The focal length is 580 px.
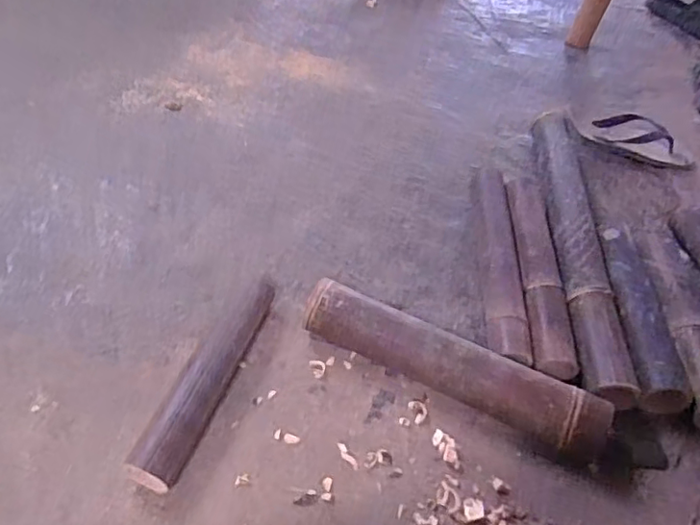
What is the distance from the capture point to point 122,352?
2.395 feet

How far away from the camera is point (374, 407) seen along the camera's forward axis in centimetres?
70.7

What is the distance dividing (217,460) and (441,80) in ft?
3.065

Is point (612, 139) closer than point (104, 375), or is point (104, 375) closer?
point (104, 375)

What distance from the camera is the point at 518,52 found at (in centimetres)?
138.8

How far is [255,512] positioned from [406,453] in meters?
0.181

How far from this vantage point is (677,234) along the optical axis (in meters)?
0.922

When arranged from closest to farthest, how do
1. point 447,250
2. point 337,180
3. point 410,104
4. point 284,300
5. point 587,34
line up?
point 284,300, point 447,250, point 337,180, point 410,104, point 587,34

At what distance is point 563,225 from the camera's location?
88.5 cm

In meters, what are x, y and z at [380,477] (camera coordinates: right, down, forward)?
(0.034, 0.240, 0.643)

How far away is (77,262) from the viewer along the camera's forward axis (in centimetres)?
83.4

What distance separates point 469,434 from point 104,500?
412mm

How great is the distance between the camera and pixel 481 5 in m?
1.538

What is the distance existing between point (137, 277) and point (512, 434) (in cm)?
54.7

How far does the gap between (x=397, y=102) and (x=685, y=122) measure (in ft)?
1.894

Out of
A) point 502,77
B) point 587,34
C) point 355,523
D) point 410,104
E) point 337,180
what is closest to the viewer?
point 355,523

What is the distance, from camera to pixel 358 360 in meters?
0.752

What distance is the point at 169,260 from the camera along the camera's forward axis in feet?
2.764

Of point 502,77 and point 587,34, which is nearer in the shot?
point 502,77

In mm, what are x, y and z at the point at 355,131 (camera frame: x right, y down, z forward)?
(10, -250, 1097)

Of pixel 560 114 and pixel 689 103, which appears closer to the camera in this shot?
pixel 560 114

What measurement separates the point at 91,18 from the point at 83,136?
44.6 centimetres

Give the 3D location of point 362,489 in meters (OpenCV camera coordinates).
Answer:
(0.014, 0.250, 0.633)
